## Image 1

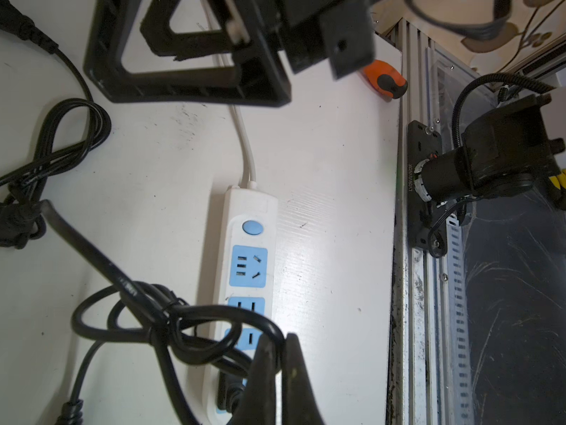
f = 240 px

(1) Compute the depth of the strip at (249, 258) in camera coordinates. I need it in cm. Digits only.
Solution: 21.7
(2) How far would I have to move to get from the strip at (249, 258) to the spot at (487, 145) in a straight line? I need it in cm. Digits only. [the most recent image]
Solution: 29.2
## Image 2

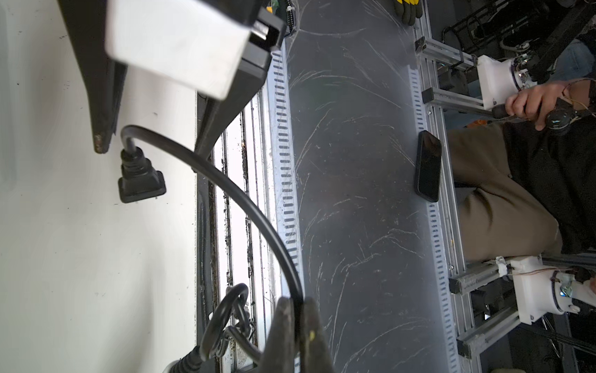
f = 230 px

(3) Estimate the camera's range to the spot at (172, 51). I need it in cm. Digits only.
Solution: 5.9
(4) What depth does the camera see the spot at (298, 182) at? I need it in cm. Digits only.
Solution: 38.4
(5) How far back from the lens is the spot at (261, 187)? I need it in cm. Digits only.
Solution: 35.5
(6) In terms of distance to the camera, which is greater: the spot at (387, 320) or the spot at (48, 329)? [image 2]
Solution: spot at (387, 320)
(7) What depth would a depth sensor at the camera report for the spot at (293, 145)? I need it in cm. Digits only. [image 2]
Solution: 38.6
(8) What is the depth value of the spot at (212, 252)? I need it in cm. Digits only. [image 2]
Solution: 31.8
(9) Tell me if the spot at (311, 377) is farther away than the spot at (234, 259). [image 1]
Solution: yes
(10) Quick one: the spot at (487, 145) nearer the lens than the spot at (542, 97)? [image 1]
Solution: no
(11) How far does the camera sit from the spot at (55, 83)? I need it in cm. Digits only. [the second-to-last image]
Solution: 20.5
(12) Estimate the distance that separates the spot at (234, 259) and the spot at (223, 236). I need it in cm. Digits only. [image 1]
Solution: 2.2
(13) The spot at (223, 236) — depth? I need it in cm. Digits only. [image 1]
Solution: 21.7
